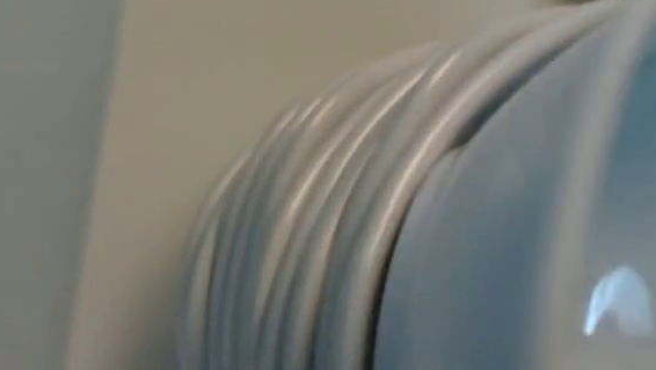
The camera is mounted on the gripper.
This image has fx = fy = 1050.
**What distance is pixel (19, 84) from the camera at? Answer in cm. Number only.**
23.1

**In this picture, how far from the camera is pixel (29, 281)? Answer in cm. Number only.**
23.5

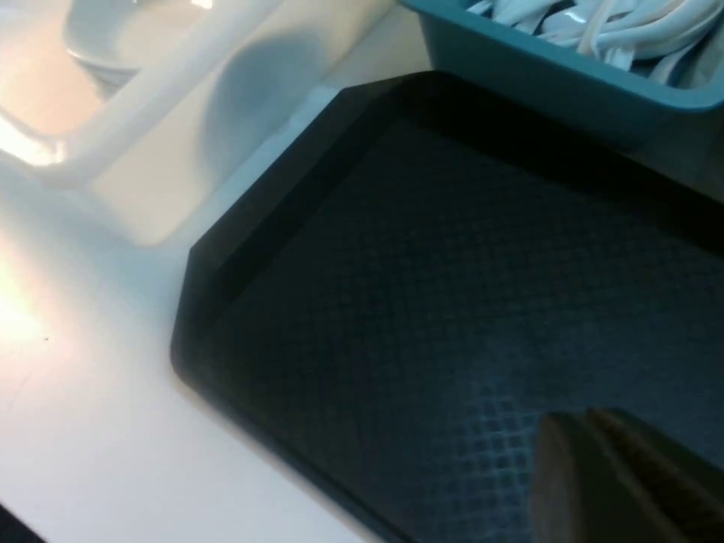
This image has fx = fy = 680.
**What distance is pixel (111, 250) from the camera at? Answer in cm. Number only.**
47.4

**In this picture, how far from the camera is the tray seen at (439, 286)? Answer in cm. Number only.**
45.1

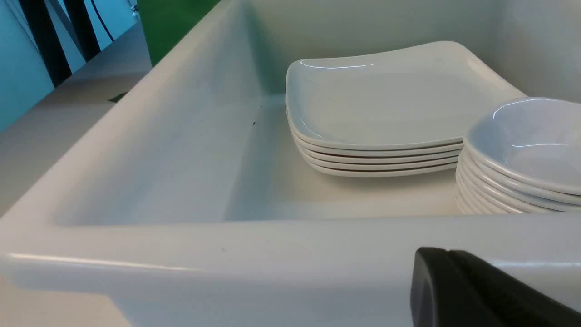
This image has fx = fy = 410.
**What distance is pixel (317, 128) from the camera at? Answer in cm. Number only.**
42.4

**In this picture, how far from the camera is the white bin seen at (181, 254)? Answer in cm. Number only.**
15.7

